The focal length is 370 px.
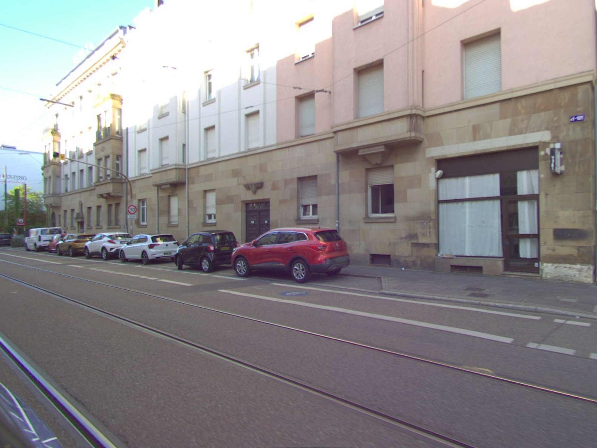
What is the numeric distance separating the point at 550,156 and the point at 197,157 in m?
17.9

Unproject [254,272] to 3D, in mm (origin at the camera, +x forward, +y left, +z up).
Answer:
(12479, 1467, -1574)

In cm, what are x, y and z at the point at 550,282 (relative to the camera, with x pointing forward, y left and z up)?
(966, -672, -152)

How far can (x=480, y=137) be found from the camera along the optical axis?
1103 cm

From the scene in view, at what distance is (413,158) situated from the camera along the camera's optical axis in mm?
12568

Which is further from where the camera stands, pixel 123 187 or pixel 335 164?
pixel 123 187

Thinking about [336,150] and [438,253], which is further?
[336,150]

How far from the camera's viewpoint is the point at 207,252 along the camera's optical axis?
14232 mm

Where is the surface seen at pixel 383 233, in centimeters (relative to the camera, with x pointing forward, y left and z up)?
(1337, -307, -33)

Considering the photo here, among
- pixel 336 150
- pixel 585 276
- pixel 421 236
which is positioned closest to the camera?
pixel 585 276

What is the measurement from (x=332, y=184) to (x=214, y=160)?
8545 millimetres

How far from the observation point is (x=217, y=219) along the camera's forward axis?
2069 cm

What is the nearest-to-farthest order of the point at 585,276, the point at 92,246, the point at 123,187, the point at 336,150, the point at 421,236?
1. the point at 585,276
2. the point at 421,236
3. the point at 336,150
4. the point at 92,246
5. the point at 123,187

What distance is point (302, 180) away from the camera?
16.5 m

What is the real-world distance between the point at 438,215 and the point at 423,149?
2203 millimetres

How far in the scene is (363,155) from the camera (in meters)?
13.4

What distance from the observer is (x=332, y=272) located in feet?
35.5

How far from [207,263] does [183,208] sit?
9901mm

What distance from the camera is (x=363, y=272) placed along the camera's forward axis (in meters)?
13.0

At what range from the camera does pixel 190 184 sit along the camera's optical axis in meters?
22.7

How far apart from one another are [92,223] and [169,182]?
1526 cm

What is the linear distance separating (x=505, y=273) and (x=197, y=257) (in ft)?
35.0

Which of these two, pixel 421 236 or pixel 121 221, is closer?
pixel 421 236
